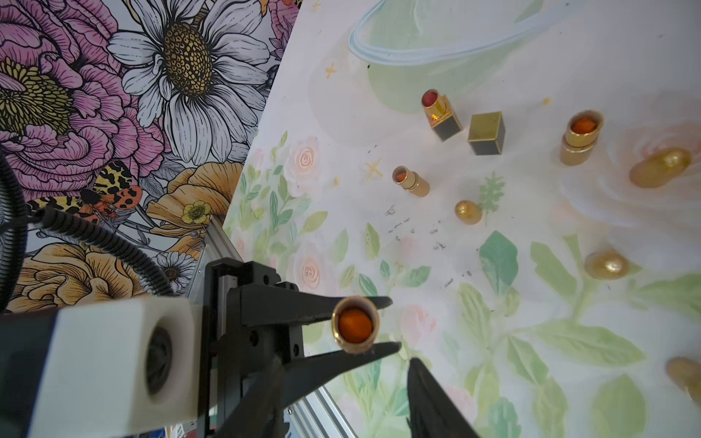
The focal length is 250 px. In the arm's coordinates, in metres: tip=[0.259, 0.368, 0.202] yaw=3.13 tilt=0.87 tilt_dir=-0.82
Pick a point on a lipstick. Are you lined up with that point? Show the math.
Lipstick: at (355, 325)
Where the gripper would land if it went straight down: (468, 304)
Gap right in the picture ≈ -0.002 m
Gap up in the picture ≈ 0.013 m (measured parallel to the ground, though from here the point appears below the landing spot)
Picture right, in the arm's axes = (cos(yaw), sin(yaw)) = (cos(3.13), sin(3.13)) = (-1.000, 0.012)
Picture up, in the arm's axes = (-sin(yaw), cos(yaw)) = (-0.012, -1.000)
Move = gap right × picture right + gap up × picture up = -0.002 × (-1.000, 0.012) + 0.013 × (-0.012, -1.000) = (0.002, -0.013) m
New position = tip + move = (0.259, 0.368) + (0.002, -0.013) = (0.261, 0.355) m
Length of the move = √(0.002² + (-0.013)²) = 0.013 m
Lined up (within 0.02 m)? 0.013 < 0.02, so yes
